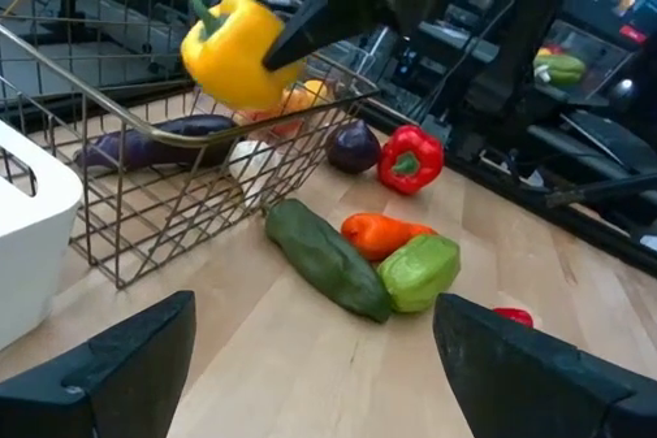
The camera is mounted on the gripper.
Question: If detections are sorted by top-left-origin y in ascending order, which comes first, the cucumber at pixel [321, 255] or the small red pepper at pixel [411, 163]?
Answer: the small red pepper

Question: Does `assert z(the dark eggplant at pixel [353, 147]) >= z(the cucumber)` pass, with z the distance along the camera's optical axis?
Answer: yes

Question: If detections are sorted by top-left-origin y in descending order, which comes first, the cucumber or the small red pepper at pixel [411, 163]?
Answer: the cucumber

